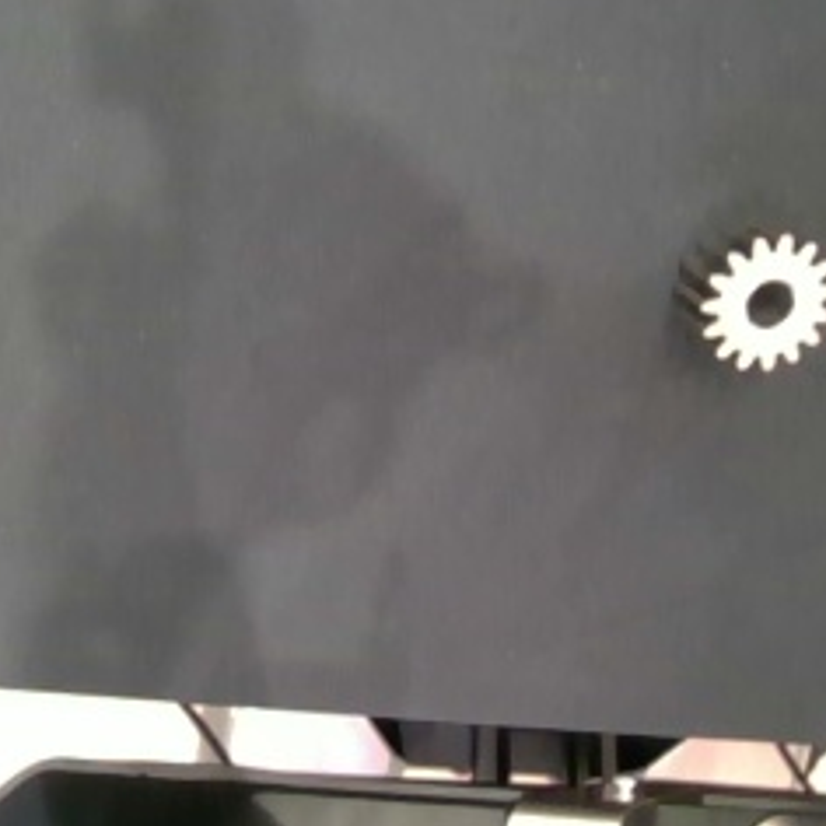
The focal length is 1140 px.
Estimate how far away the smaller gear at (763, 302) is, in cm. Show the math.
True size ≈ 3.9 cm
Endpoints: (743, 248), (786, 363)
Size in pixels = √((786 - 743)² + (363 - 248)²) = 123 px
Depth = focal length · true size / size in pixels = 1140 · 3.9 / 123 = 36.1 cm
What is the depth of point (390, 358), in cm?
36.8
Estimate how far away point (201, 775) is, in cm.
47.4
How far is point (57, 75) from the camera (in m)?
0.326
